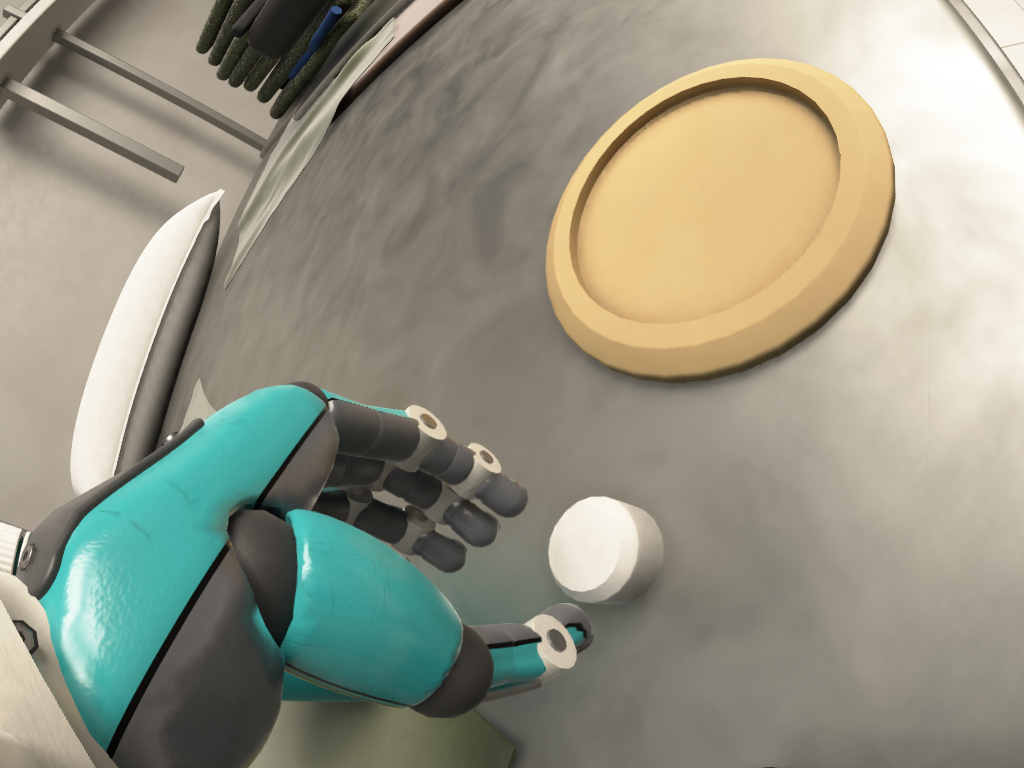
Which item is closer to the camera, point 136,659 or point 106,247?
point 136,659

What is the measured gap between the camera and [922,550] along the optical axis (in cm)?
9.0

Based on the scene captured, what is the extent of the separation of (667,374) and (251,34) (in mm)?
1040

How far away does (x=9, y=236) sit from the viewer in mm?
1223

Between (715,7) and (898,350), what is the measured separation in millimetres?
197

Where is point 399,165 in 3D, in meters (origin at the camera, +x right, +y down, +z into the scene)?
(-0.092, -0.179, 0.402)

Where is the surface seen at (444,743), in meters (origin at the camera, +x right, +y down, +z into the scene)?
(-0.025, 0.132, 0.162)

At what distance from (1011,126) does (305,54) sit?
1417 mm

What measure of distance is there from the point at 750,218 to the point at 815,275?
0.036 metres

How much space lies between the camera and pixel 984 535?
0.262ft

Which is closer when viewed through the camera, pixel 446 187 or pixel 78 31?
pixel 446 187

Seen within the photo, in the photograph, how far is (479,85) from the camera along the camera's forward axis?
0.353 m

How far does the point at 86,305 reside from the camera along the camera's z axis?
4.748ft

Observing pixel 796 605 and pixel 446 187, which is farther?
pixel 446 187

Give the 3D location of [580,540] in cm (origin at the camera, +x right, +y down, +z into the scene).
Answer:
(1.8, 4.1, 13.6)

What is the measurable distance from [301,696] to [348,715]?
51mm

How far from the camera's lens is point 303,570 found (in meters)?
0.051

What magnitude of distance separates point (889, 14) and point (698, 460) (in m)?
0.185

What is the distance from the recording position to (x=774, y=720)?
98 millimetres

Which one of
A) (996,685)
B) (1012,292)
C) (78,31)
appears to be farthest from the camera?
(78,31)

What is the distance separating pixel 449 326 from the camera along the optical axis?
10.07 inches

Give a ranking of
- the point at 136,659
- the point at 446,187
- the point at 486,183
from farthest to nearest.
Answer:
1. the point at 446,187
2. the point at 486,183
3. the point at 136,659

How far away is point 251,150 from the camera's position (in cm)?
198.7
